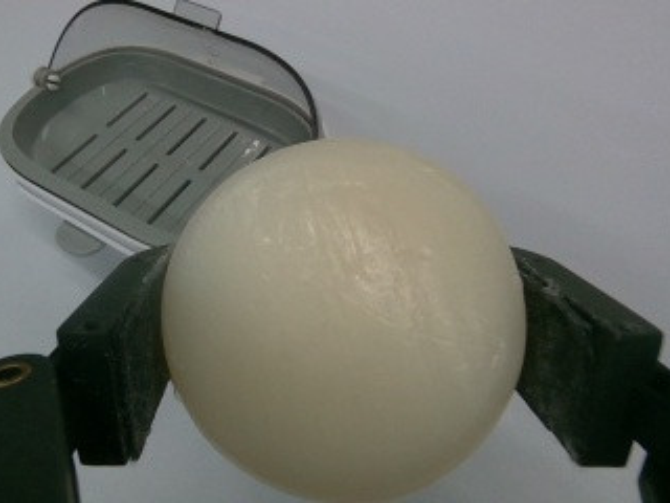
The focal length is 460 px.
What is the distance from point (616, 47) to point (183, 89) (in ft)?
0.65

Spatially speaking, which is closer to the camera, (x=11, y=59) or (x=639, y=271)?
(x=639, y=271)

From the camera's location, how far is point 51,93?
181mm

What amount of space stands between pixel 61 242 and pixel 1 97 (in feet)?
0.36

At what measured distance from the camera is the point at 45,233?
210 mm

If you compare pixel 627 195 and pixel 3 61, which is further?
pixel 3 61

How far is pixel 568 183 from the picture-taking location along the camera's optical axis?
19.8 cm

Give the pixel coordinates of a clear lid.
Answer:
(199,53)

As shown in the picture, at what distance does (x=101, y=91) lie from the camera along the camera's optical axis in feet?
0.64

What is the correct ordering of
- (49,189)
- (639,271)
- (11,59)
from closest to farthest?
(49,189), (639,271), (11,59)

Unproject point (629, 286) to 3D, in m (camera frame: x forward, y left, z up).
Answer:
(0.181, -0.111, -0.013)

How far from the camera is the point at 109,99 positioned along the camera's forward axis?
19.4 cm

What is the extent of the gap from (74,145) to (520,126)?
192 millimetres

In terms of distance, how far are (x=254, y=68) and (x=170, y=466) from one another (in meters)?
0.16

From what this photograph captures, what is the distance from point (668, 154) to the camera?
0.654 feet

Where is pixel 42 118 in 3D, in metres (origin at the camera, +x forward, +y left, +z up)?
(0.181, 0.123, 0.056)

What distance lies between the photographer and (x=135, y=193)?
0.17 meters

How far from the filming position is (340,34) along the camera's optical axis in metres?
0.24
